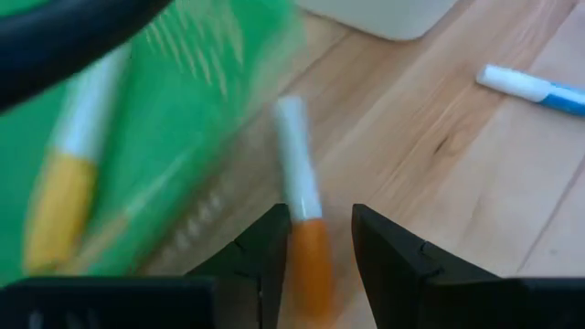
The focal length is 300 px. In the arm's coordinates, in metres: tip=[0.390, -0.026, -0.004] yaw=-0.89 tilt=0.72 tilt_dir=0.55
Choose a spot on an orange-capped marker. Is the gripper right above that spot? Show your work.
Orange-capped marker: at (306, 228)
Where the gripper would land: (321, 219)
Offset right in the image ≈ -0.007 m
Offset up in the image ≈ -0.004 m
Image right, in the arm's axes = (cos(yaw), sin(yaw)) = (cos(-0.89), sin(-0.89)) = (0.629, -0.777)
Image up, in the arm's axes = (-sin(yaw), cos(yaw)) = (0.777, 0.629)
Move = offset right × image right + offset up × image up = -0.007 × (0.629, -0.777) + (-0.004) × (0.777, 0.629) = (-0.008, 0.003) m
New position = tip + move = (0.390, -0.026) + (-0.008, 0.003) = (0.382, -0.023) m
Length of the move = √((-0.008)² + 0.003²) = 0.009 m
Lined up (within 0.02 m)? 0.009 < 0.02, so yes
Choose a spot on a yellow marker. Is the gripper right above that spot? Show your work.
Yellow marker: at (63, 192)
Where the gripper would land: (321, 219)
Offset right in the image ≈ -0.093 m
Offset up in the image ≈ 0.008 m
Image right, in the arm's axes = (cos(yaw), sin(yaw)) = (cos(-0.89), sin(-0.89)) = (0.629, -0.777)
Image up, in the arm's axes = (-sin(yaw), cos(yaw)) = (0.777, 0.629)
Move = offset right × image right + offset up × image up = -0.093 × (0.629, -0.777) + 0.008 × (0.777, 0.629) = (-0.052, 0.077) m
New position = tip + move = (0.390, -0.026) + (-0.052, 0.077) = (0.338, 0.051) m
Length of the move = √((-0.052)² + 0.077²) = 0.093 m
Lined up (within 0.02 m)? 0.093 ≥ 0.02, so no
